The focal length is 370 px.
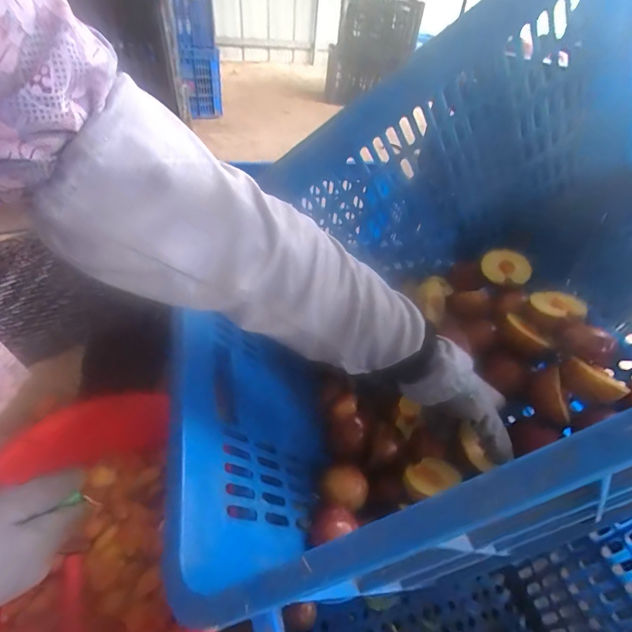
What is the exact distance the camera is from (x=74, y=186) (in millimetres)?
168

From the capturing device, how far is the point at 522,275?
478mm

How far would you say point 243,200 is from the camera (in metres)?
0.23

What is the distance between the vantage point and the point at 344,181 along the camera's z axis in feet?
1.36

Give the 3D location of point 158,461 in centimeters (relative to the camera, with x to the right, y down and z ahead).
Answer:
(-19.9, 18.4, 47.1)

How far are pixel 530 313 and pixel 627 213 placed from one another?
201mm

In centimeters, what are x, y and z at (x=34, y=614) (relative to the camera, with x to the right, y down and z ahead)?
(-27.6, 29.3, 36.5)

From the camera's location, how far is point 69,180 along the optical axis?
0.544 feet

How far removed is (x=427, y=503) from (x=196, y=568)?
0.14m

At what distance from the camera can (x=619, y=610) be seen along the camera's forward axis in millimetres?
391

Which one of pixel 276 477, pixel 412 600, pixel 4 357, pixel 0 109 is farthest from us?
pixel 412 600

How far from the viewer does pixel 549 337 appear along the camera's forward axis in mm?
415

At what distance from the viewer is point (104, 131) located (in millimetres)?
165

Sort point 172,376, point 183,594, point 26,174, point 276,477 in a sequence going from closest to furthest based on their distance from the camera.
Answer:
point 26,174, point 183,594, point 172,376, point 276,477

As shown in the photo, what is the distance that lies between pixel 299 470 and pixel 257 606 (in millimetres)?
193

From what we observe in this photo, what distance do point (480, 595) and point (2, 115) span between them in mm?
695

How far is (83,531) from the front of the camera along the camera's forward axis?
0.42 m

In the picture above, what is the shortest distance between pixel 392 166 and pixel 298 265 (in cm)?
23.5

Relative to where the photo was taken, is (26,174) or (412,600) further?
(412,600)

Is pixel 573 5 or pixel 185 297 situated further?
pixel 573 5

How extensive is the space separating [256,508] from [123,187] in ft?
0.79

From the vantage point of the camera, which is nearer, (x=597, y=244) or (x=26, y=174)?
(x=26, y=174)

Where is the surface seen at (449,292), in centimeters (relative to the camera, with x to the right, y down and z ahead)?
(18.8, -3.4, 52.4)
